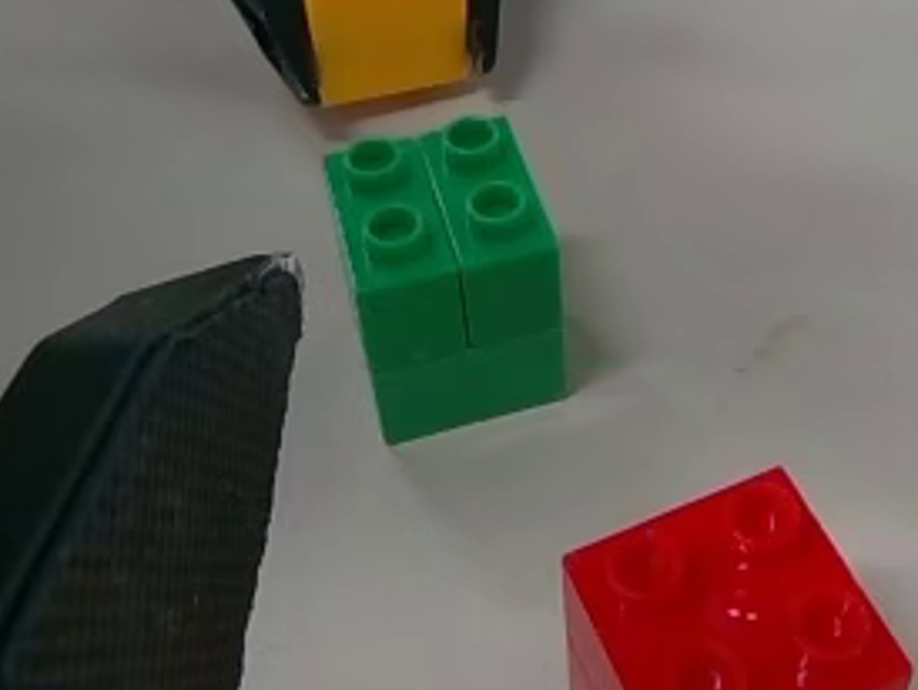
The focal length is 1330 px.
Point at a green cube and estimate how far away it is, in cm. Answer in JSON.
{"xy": [397, 239], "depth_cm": 18.8}
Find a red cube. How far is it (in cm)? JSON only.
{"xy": [738, 674], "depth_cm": 13.9}
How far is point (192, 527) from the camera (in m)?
0.078
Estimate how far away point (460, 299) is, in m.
0.188
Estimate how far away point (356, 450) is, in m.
0.205
